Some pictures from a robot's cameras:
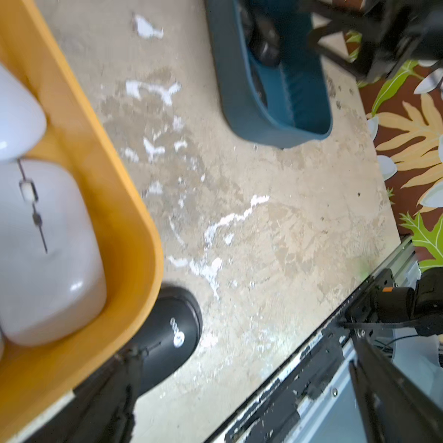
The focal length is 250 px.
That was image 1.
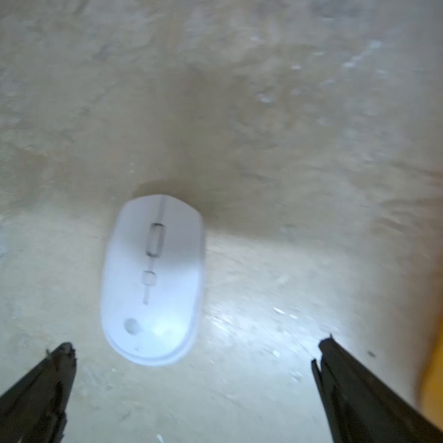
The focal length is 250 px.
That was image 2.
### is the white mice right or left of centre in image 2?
left

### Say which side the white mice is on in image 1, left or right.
left

